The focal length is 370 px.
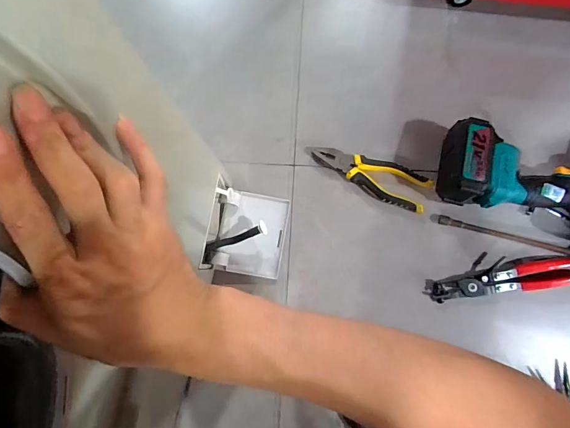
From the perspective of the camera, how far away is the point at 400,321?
0.523 m

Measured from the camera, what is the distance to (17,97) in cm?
17.0

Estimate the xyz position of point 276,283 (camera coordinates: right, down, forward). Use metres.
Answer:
(-0.012, 0.101, 0.550)

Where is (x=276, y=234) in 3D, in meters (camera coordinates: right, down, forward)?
(-0.012, 0.030, 0.558)

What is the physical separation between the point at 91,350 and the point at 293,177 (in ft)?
1.339

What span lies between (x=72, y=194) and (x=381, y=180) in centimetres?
44.7

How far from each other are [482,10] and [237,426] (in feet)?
2.294

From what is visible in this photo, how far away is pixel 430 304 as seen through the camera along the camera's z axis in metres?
0.521

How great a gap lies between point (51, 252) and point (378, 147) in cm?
47.4

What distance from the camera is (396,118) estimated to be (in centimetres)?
58.1

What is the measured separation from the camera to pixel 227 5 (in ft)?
2.057

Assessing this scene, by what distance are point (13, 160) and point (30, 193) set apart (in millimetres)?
16

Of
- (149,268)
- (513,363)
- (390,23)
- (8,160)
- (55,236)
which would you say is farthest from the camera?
(390,23)

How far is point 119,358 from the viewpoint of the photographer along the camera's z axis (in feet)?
0.705

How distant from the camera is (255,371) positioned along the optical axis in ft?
0.720

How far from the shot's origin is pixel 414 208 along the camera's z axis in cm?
53.6

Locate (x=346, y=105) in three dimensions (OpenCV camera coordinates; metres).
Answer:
(0.097, -0.169, 0.576)

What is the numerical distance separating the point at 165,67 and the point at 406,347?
0.586m

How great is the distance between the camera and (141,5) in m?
0.625

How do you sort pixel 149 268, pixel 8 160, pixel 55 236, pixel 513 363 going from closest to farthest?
pixel 8 160 → pixel 55 236 → pixel 149 268 → pixel 513 363

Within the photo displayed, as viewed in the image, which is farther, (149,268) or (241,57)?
(241,57)

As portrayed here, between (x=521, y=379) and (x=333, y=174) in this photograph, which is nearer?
(x=521, y=379)
